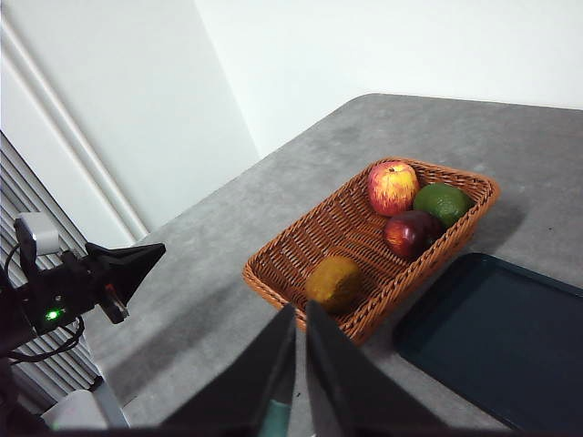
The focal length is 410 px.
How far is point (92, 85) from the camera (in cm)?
123.5
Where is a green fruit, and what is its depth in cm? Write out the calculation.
Pixel: (443, 202)
Edge pixels: (421, 189), (463, 215)
Span in the image = √((463 - 421)² + (215 - 189)²) = 49 px
True span ≈ 6.3 cm
Depth = focal length × true span / span in the image = 410 × 6.3 / 49 = 52.7 cm
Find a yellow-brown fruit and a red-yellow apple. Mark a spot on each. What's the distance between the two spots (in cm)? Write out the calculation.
Yellow-brown fruit: at (332, 283), depth ≈ 46.3 cm
Red-yellow apple: at (392, 187), depth ≈ 54.1 cm
Difference across the image ≈ 14.3 cm
Depth difference = 54.1 - 46.3 = 7.8 cm
Total distance = √(difference across the image² + depth difference²) = √(14.3² + 7.8²) = 16.3 cm
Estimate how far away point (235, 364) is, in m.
0.086
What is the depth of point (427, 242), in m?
0.473
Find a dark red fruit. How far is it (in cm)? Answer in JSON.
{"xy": [409, 232], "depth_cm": 47.2}
